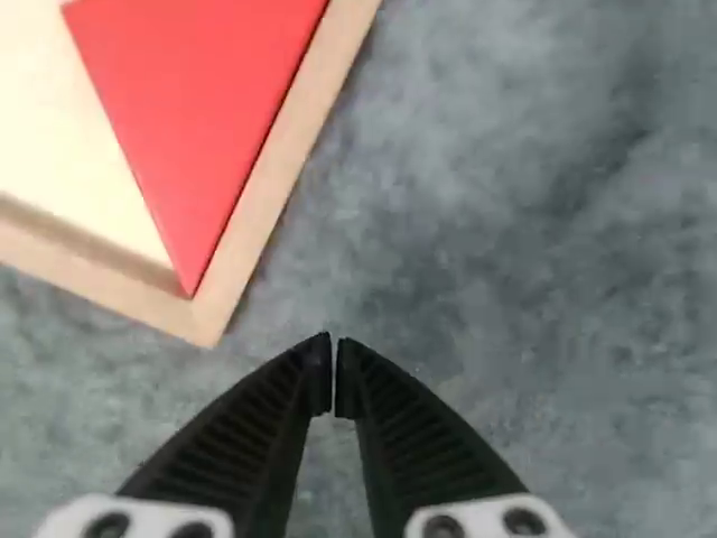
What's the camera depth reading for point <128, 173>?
about 12.0 cm
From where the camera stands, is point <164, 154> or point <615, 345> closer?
point <164, 154>
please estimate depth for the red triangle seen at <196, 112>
about 11.1 cm
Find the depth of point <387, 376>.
about 10.9 cm
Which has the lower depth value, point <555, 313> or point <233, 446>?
point <233, 446>
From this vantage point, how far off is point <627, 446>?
about 14.3 cm
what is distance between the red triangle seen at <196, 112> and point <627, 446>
about 14.3 cm
